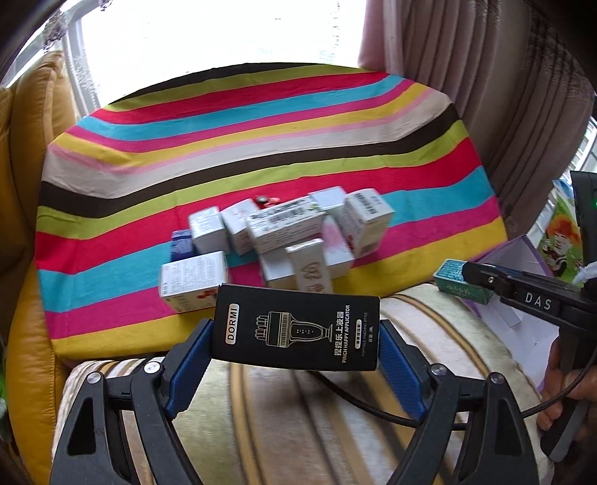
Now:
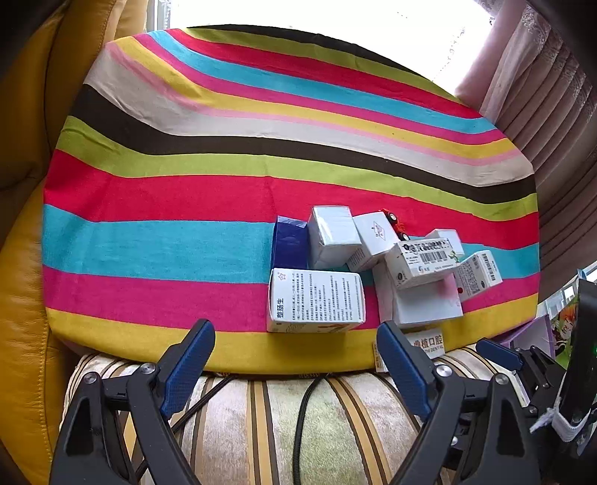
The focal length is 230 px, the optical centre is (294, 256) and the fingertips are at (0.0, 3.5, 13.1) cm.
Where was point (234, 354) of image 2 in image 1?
[158, 334]
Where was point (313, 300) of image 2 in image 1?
[186, 278]
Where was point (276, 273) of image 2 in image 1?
[163, 267]
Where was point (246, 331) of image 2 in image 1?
[164, 316]
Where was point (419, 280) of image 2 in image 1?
[278, 239]
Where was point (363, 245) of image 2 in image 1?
[227, 229]
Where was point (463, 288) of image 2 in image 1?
[352, 234]
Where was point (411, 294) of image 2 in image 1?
[278, 253]
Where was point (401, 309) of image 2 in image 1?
[268, 268]
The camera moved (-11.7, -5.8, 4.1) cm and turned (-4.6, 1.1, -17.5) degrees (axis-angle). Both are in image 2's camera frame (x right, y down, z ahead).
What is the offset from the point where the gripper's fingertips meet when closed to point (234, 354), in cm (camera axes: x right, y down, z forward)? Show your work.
Same point in image 1: (158, 334)
Lens distortion: too large to triangulate
Estimated depth ≈ 16.5 cm
Right of the camera ≈ -4.8 cm
Down from the camera ≈ 7.7 cm
From the fingertips = (right, down, depth) - fingertips = (-4.8, 7.7, 16.5) - (0.0, 3.5, 13.1) = (-4.8, 4.2, 3.4) cm
Would closing now pinch that exact spot? no
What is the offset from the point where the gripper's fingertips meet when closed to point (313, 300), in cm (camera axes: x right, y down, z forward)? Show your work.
Same point in image 1: (186, 278)
Lens distortion: too large to triangulate
Estimated depth ≈ 15.4 cm
Right of the camera = (x - centre x) * depth / focal length = (313 - 294) * 15.4 / 230 = 1.3 cm
Down from the camera = (y - centre y) * depth / focal length = (300 - 256) * 15.4 / 230 = 2.9 cm
From the fingertips = (right, down, depth) - fingertips = (1.3, 2.9, 15.4) - (0.0, 3.5, 13.1) = (1.3, -0.6, 2.3) cm
Would closing now pinch that exact spot? no
